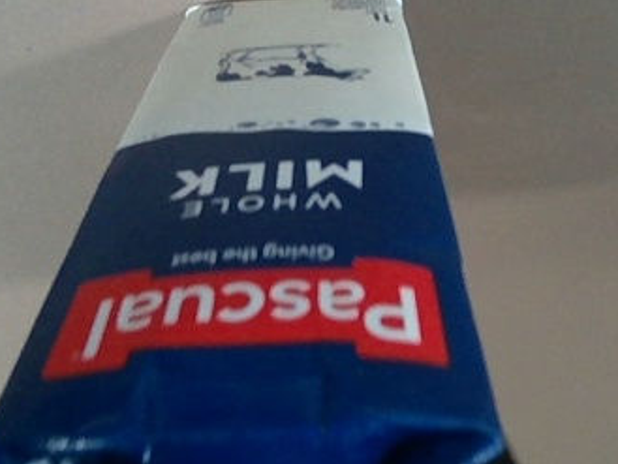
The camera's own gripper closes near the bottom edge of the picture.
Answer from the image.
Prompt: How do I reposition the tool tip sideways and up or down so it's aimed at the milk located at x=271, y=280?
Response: I'd say 0.2 in to the right and 2.0 in up.

